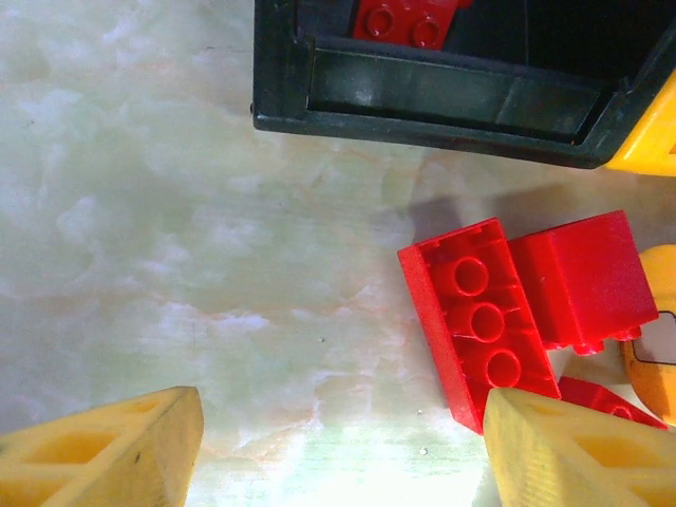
<question>If I'm looking through this camera, how far away is the studded red brick @ <486, 322>? I need it in centimeters.</question>
<answer>Approx. 13.8 cm</answer>
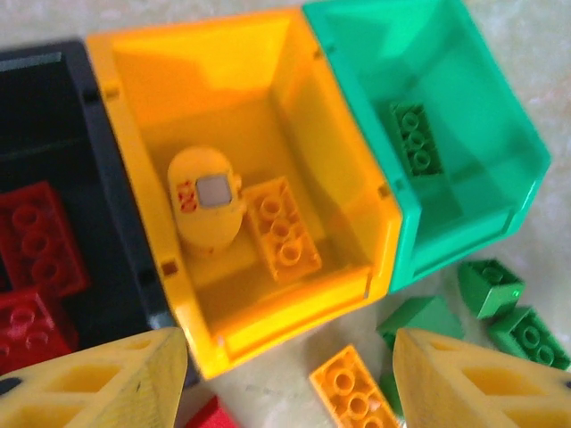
<question>If I'm looking through this camera, how far away is the spot at <554, 263>? I need it in centimeters.</question>
<answer>Approx. 29.8 cm</answer>
